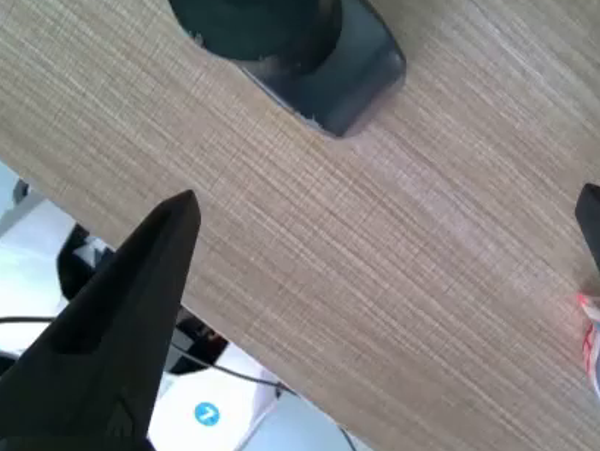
Work out how far the surface at 489,372 is from the camera's viewpoint. Reply in plain English.
Answer:
In this image, the depth of the surface at 489,372 is roughly 250 mm.
Let me know the depth of the surface at 18,6. Reply in plain English.
Answer:
The surface at 18,6 sits 248 mm from the camera.
what is distance of the surface at 410,81 to the camera
Reply in plain English.
Answer:
Measured from the camera, the surface at 410,81 is 225 mm away.
Tell me how far into the scene the surface at 478,218 sits, measured from the camera. Reply in plain English.
Answer:
The depth at the surface at 478,218 is 233 mm.
The surface at 257,107 — depth? Reply in plain English.
Answer:
The depth of the surface at 257,107 is 239 mm.
Any idea how far the surface at 410,81 is from the surface at 489,372? Reply in plain English.
Answer:
A string stretched from the surface at 410,81 to the surface at 489,372 would measure 159 mm.
What is the direct line distance between the surface at 257,107 and the surface at 543,9? Reply in plain English.
Answer:
Measured in 3D, the distance from the surface at 257,107 to the surface at 543,9 is 141 mm.
Is the surface at 126,8 less than 540 mm away from where the picture was taken? Answer yes or no.
Answer:
yes
